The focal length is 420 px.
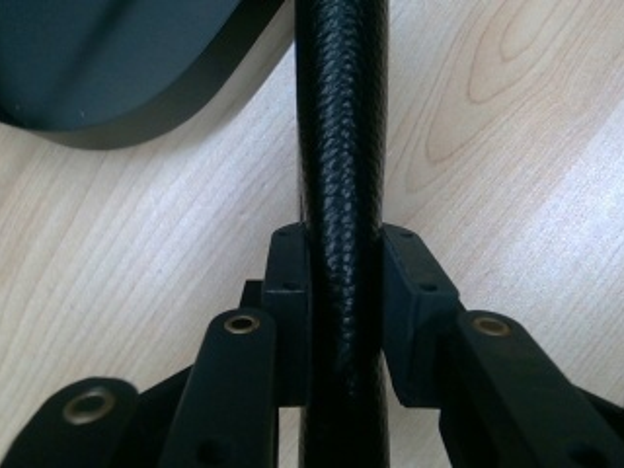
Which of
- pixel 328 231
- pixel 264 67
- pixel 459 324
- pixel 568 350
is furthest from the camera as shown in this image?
pixel 264 67

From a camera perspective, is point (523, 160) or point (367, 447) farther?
point (523, 160)

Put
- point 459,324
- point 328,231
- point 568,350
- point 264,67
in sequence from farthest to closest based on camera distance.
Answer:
point 264,67 → point 568,350 → point 328,231 → point 459,324

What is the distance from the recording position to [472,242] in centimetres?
17.4

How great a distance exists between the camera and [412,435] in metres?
0.173

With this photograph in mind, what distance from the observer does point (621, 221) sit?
16.7 centimetres

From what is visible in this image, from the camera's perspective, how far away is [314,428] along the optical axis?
0.299ft

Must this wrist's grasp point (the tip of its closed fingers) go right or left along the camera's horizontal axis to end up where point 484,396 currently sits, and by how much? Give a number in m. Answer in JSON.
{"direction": "right", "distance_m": 0.017}

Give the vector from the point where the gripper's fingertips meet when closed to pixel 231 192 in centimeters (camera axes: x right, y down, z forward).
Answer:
(-4.2, -2.6, 7.3)

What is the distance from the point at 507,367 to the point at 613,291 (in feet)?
0.451

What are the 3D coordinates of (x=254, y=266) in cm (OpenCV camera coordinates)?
(-2.5, 1.4, 18.4)

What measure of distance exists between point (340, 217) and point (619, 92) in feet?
0.478

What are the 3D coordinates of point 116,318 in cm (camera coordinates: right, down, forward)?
(-9.0, 3.9, 19.1)

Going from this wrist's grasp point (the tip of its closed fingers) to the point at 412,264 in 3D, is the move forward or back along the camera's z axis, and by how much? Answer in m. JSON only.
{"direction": "back", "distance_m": 0.026}

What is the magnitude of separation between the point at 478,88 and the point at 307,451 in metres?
0.153

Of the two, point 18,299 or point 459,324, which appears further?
point 18,299

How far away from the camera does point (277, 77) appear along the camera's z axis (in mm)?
187

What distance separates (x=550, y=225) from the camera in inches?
6.70

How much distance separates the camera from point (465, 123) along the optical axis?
6.93 inches

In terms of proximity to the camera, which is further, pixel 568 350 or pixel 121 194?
pixel 121 194

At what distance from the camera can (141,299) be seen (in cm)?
19.0

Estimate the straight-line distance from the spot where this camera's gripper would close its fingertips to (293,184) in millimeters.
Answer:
77

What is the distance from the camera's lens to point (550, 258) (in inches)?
6.68

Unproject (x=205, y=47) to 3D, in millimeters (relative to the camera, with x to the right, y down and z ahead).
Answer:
(-41, -71, 160)

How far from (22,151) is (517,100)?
22.7 centimetres

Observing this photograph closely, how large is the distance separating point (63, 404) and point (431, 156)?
0.515ft

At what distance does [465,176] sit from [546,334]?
70 millimetres
